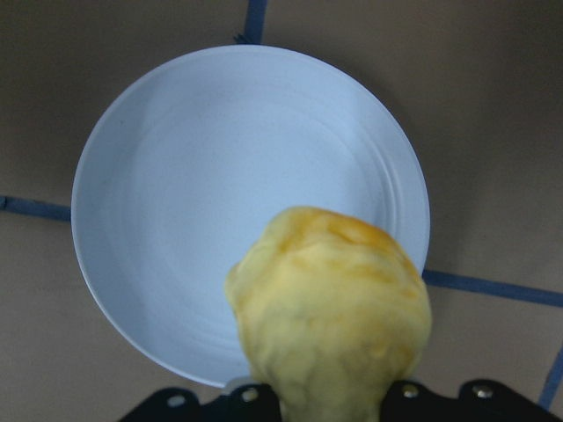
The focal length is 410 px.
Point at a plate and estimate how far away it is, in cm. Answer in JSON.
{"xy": [231, 135], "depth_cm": 24.1}
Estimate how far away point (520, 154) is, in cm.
24.8
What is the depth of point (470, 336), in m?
0.278
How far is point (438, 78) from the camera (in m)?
0.237
